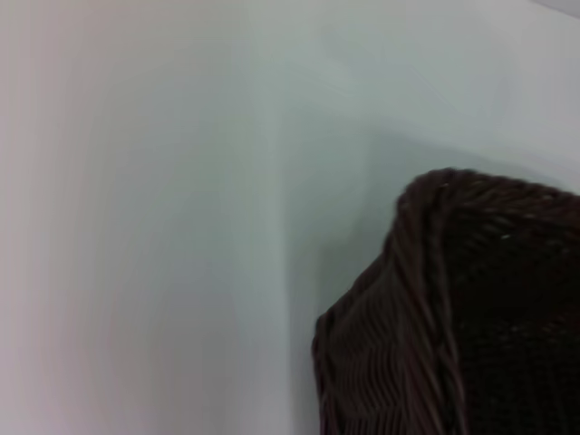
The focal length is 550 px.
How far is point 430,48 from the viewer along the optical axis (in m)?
0.390

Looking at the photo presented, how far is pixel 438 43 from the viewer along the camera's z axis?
1.293 ft

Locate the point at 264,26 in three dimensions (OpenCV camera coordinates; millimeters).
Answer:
(-12, -118, 339)

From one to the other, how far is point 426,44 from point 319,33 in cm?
8.5

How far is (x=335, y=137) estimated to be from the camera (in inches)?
13.31

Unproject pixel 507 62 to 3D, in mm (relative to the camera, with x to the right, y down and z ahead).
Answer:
(167, -118, 417)

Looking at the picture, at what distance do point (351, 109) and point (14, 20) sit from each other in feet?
0.636

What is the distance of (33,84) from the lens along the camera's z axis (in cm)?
27.8

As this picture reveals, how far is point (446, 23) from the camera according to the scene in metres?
0.400

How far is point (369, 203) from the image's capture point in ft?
1.085

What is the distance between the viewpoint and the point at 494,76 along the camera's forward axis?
0.409m

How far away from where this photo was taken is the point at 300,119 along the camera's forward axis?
33.0 centimetres

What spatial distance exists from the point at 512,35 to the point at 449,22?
59 millimetres

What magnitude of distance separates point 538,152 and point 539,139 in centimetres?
1.2

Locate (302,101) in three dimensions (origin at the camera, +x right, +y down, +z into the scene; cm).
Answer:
(1.1, -7.3, 33.7)

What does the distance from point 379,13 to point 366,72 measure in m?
0.048

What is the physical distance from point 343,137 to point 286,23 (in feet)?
0.263

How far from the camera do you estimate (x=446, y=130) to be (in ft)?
1.231
